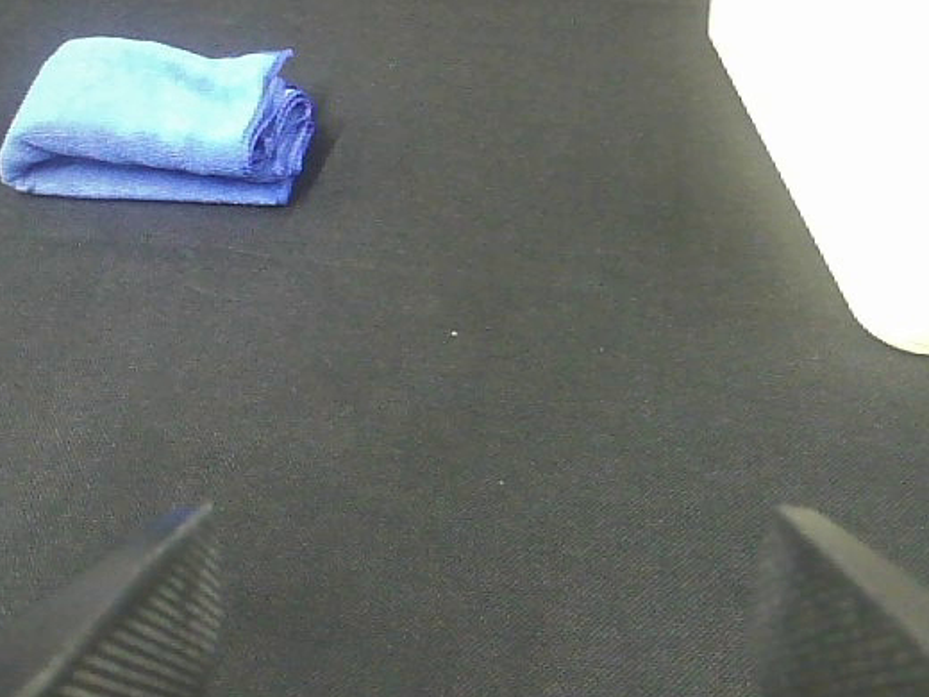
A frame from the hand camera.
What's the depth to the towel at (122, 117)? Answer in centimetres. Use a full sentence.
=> The towel at (122, 117) appears at a camera distance of 49.5 centimeters.
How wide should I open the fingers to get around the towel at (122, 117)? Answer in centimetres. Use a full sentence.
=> The towel at (122, 117) measures 9.4 centimeters across.
